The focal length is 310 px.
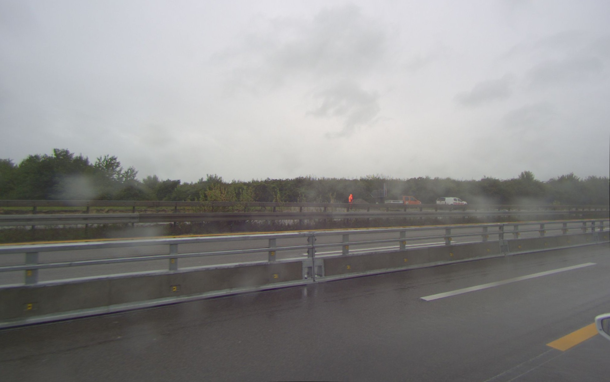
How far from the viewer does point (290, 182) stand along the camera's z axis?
6045cm

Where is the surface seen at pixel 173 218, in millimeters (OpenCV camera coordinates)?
(-4769, 850, 11153)

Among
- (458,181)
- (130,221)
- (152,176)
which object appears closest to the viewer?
(130,221)

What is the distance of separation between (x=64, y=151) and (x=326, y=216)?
50.6 metres

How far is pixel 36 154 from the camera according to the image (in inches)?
1940

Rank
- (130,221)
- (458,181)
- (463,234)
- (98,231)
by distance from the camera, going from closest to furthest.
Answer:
(463,234) → (98,231) → (130,221) → (458,181)

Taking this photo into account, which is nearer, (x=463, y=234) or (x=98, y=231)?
(x=463, y=234)

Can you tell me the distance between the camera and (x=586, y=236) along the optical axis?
11972 millimetres

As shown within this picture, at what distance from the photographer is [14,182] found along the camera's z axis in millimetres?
50417

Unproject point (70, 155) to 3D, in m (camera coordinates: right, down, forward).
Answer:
(-36.67, -5.63, 48.49)

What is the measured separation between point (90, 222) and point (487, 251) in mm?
12142

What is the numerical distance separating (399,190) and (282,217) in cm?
4866

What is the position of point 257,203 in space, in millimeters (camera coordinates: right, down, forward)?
(-2091, 415, 13124)

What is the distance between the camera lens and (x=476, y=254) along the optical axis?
7.95 metres

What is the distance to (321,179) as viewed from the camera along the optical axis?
62.0 meters

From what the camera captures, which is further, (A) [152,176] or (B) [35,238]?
(A) [152,176]

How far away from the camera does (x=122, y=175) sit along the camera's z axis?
4714 centimetres

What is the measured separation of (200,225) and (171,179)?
2566 inches

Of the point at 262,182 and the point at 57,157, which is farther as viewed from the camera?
the point at 262,182

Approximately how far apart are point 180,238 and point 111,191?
4296 cm

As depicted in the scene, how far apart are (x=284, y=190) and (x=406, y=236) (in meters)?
53.1

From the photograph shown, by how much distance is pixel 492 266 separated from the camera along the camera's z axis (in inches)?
289

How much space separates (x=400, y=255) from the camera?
6510 millimetres
